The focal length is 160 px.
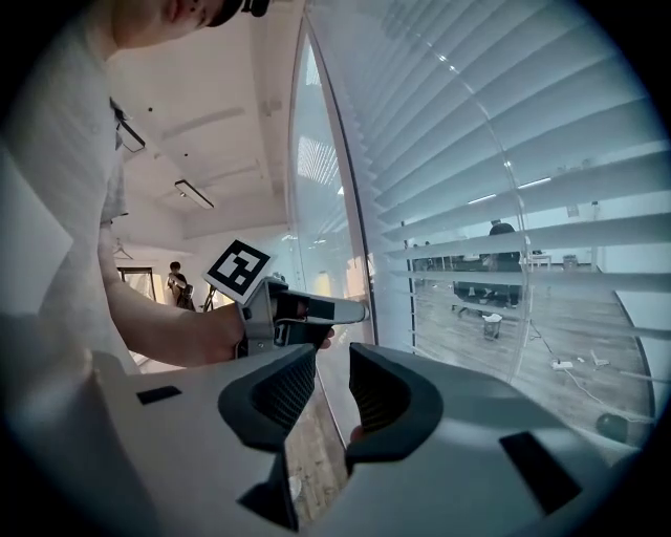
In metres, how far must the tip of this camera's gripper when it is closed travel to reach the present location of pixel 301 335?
0.10

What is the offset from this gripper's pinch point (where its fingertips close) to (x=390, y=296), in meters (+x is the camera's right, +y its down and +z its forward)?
(0.082, -0.013, 0.087)

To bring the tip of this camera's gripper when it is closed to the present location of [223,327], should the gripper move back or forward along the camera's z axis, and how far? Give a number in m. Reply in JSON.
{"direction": "forward", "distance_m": 0.037}

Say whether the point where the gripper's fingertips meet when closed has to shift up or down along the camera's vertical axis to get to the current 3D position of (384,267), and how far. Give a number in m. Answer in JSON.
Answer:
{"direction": "up", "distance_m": 0.049}

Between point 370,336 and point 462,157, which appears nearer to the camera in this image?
point 462,157

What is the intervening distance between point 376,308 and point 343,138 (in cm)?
26.7

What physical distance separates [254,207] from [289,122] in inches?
147.85

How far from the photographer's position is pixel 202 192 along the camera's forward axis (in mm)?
3096

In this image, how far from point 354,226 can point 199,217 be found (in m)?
5.42

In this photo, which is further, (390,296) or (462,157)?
(390,296)

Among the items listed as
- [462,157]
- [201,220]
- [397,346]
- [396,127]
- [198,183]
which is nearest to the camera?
[462,157]

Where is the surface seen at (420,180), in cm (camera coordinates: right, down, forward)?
(8.4, -8.0, 12.8)

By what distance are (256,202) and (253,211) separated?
0.27m

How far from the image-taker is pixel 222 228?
12.935ft

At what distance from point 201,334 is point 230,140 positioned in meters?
3.22

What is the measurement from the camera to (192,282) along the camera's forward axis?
12.168 ft

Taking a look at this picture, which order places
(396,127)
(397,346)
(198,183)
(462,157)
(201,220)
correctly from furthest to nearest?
1. (201,220)
2. (198,183)
3. (397,346)
4. (396,127)
5. (462,157)

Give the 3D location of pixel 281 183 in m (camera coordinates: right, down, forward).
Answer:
(-1.343, -2.177, 3.836)

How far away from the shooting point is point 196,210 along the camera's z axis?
3703mm

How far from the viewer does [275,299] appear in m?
0.17

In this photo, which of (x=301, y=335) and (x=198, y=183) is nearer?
(x=301, y=335)

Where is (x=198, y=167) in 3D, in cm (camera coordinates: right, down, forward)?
(-263.3, -192.9, 227.3)

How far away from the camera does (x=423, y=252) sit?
14.3 centimetres

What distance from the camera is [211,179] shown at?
9.212 ft

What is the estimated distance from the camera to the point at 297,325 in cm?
18.5

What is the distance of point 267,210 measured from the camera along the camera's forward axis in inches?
168.54

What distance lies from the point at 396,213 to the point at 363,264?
0.270ft
